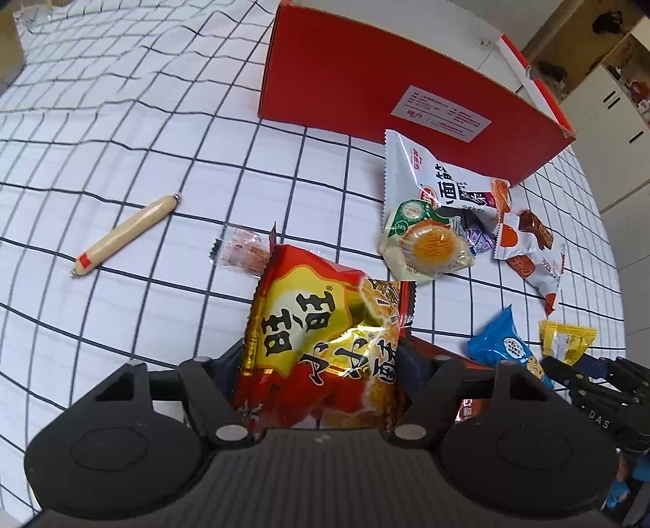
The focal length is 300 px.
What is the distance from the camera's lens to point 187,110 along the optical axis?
0.689ft

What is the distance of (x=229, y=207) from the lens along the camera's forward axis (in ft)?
0.63

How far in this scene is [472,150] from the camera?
239mm

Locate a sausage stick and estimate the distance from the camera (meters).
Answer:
(126, 236), 0.162 meters

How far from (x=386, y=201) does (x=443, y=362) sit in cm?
13.9

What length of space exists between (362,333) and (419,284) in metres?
0.10

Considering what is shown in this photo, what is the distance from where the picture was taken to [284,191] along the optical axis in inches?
8.17

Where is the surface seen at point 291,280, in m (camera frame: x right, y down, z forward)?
(-0.013, 0.004, 0.129)

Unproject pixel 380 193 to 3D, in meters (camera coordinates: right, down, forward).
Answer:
(0.046, -0.061, 0.230)

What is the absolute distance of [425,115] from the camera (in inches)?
8.18

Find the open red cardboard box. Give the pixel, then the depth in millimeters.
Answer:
[345, 81], 185 millimeters

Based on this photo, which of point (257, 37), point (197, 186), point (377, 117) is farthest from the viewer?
point (257, 37)

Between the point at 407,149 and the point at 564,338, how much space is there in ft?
0.72

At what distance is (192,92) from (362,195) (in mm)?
176

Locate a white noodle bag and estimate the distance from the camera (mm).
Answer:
[439,183], 201 mm

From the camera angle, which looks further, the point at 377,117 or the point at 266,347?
the point at 377,117

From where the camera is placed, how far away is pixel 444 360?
98mm

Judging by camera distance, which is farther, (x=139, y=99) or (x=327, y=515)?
(x=139, y=99)

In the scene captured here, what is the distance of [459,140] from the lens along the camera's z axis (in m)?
0.23

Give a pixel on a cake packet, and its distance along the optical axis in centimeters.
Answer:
[427,248], 18.9 centimeters

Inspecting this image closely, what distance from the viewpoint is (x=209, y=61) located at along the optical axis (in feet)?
0.78
